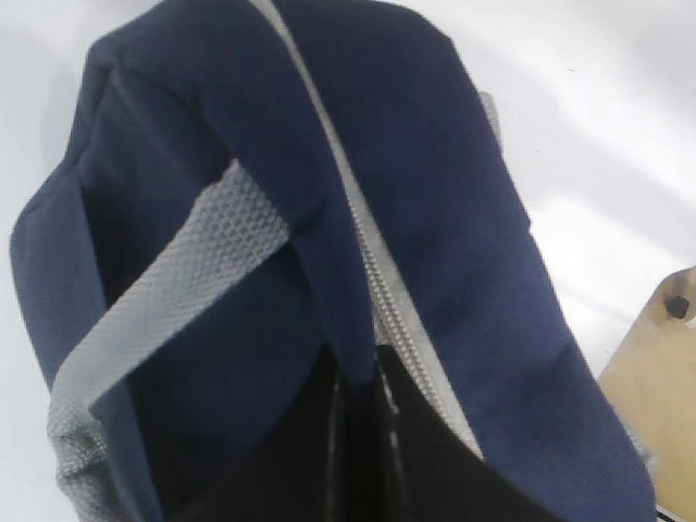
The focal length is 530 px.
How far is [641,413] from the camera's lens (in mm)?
1253

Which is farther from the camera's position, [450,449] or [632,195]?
[632,195]

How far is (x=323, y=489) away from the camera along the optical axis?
2.64 inches

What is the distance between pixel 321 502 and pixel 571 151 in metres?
0.466

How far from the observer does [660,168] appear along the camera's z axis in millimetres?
488

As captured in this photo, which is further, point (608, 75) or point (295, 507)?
point (608, 75)

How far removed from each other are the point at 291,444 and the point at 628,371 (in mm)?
1385

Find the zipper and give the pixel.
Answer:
[381, 273]

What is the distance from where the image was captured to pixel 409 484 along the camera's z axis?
6.8 cm

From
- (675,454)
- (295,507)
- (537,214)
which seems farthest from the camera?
(675,454)

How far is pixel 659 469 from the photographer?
1234 mm

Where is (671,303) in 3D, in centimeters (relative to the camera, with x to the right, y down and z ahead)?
(78.8, 14.7, 131.5)

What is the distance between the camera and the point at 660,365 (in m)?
1.291

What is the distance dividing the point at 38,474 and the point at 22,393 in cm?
5.0

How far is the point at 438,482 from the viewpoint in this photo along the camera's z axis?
0.069 meters

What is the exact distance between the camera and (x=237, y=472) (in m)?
0.072

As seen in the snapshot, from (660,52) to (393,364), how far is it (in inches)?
21.35

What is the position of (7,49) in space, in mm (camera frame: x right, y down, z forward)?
(-218, -124, 344)
